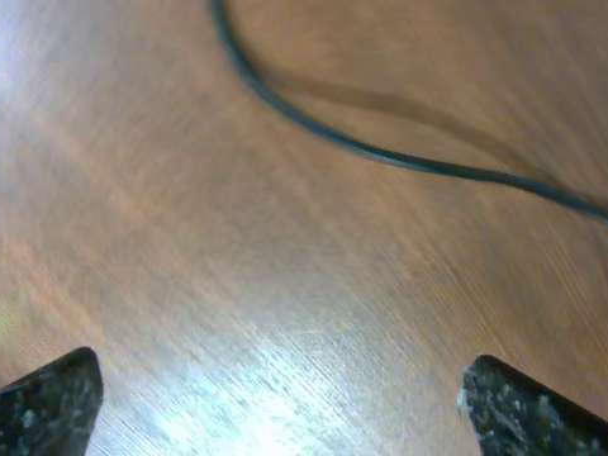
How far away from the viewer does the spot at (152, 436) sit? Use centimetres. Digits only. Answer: 23.6
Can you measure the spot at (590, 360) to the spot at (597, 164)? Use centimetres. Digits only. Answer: 11.4
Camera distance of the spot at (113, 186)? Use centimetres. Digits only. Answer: 19.2
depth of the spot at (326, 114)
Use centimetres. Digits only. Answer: 18.8
